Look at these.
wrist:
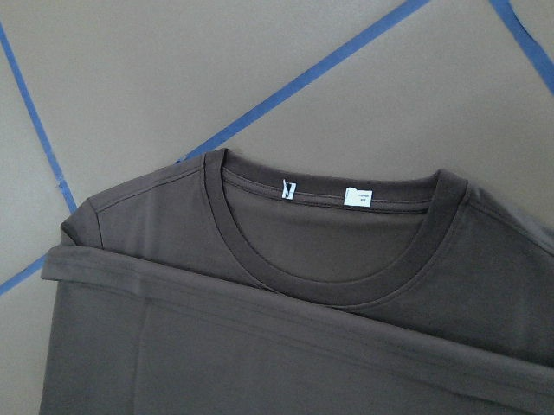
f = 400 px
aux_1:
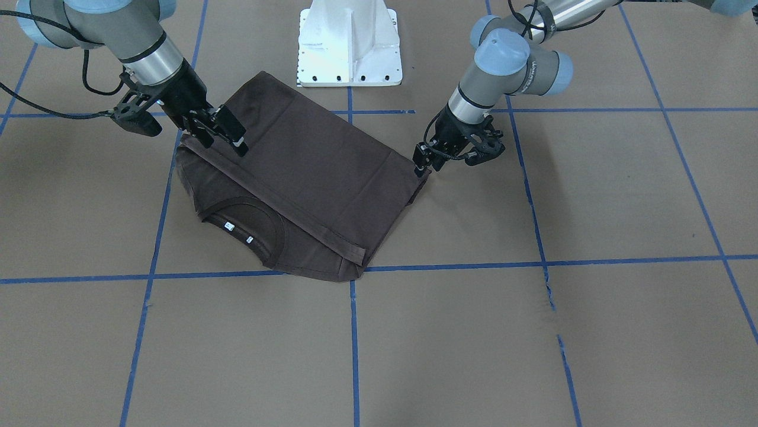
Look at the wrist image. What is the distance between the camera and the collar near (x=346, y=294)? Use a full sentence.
The photo places the collar near (x=346, y=294) at a depth of 0.297 m.
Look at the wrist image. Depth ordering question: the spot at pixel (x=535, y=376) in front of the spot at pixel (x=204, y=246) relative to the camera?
Yes
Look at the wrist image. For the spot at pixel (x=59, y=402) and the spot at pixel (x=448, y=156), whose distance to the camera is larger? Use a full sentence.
Comparing how far the spot at pixel (x=59, y=402) and the spot at pixel (x=448, y=156) are from the camera, the farther is the spot at pixel (x=59, y=402).
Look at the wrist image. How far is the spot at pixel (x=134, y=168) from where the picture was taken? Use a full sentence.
From where the picture was taken, the spot at pixel (x=134, y=168) is about 0.369 m away.
